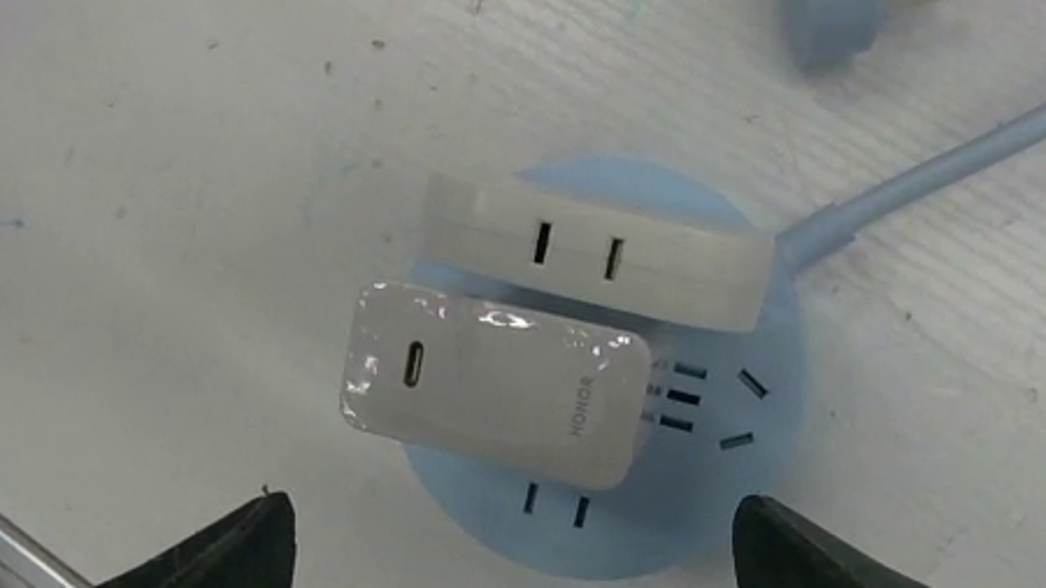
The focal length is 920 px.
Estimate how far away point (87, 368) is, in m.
0.278
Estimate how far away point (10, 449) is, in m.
0.288
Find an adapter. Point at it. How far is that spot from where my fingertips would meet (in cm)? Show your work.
Where the fingertips would meet: at (512, 519), depth ~ 14.9 cm
Adapter: at (624, 256), depth ~ 15.3 cm
Ahead = object depth - fingertip depth = 15.3 - 14.9 = 0.4 cm
Right of the fingertips ~ 1.9 cm
Down from the fingertips ~ -4.3 cm
Total distance = sqrt(ahead**2 + right**2 + down**2) = sqrt(0.4**2 + 1.9**2 + (-4.3)**2) = 4.7 cm
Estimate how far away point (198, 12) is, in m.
0.257
